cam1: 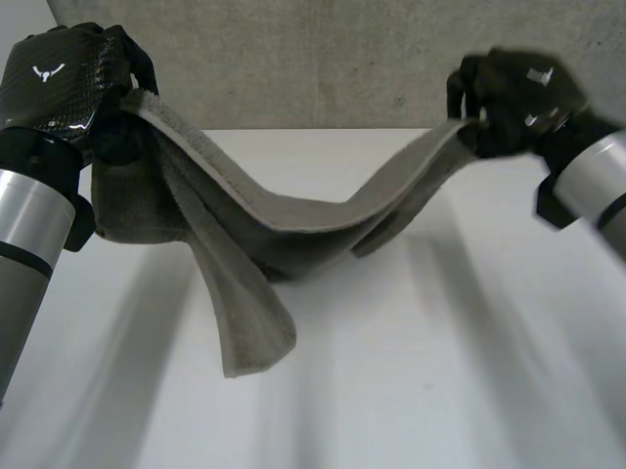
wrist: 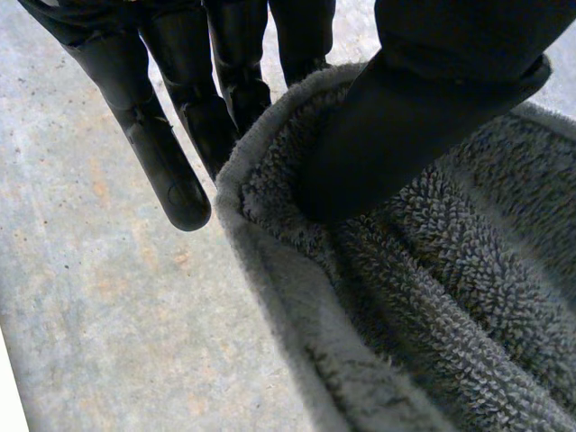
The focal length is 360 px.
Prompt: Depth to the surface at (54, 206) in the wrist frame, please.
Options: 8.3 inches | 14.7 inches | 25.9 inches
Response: 25.9 inches

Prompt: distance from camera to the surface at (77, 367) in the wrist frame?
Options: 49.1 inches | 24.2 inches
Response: 24.2 inches

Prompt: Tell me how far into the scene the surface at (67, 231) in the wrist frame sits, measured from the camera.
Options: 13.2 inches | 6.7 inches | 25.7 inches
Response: 25.7 inches

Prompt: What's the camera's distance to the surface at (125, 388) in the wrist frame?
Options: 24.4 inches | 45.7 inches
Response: 24.4 inches

